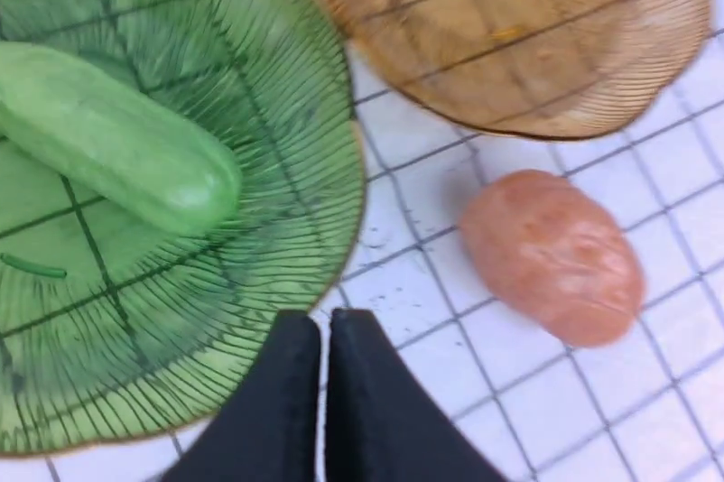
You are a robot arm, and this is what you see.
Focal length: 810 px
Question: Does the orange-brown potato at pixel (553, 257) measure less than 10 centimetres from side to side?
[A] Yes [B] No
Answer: A

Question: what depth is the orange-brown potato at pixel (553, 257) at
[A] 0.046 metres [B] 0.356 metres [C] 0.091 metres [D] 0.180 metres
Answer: B

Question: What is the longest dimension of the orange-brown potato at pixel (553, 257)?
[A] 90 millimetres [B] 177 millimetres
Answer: A

